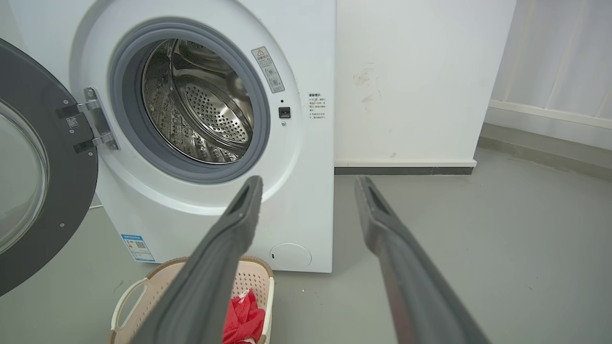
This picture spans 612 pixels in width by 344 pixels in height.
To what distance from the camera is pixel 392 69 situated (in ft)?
3.024

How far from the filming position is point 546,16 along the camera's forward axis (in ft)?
3.577

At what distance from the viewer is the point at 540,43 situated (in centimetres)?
114.9

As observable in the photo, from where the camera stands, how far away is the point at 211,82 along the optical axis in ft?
2.697

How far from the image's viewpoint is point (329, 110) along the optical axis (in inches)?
16.96

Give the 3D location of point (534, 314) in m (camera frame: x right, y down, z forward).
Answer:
(0.571, 0.353, 0.547)

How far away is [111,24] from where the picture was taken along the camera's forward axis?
41.3 cm

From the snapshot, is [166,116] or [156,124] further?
[166,116]

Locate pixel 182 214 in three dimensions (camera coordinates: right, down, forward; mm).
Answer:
(-304, 111, 599)

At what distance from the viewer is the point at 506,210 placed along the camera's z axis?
87.3cm

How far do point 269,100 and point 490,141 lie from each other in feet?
4.716

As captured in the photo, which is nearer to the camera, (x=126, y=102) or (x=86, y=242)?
(x=126, y=102)

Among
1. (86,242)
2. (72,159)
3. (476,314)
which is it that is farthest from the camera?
(86,242)

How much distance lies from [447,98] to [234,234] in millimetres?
1112

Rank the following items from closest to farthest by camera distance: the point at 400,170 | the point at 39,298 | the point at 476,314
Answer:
the point at 476,314
the point at 39,298
the point at 400,170

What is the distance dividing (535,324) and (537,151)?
1027mm

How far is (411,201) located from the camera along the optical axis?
0.963 meters

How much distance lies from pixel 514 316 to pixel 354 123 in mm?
805

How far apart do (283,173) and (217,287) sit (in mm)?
460

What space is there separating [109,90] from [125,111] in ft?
0.156

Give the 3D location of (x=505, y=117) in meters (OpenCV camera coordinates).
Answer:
(1.230, -0.326, 1.392)

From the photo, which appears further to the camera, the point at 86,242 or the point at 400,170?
the point at 400,170

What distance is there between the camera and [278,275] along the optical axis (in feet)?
2.295
